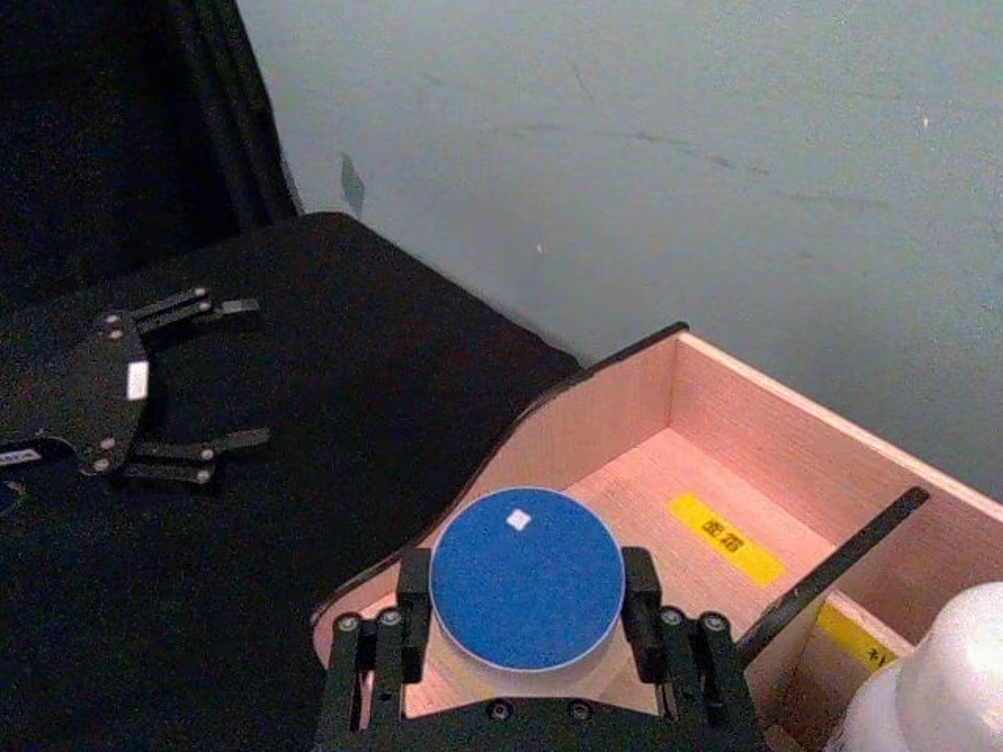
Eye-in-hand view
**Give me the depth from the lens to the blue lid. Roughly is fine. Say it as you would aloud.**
six inches

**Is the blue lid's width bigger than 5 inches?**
no

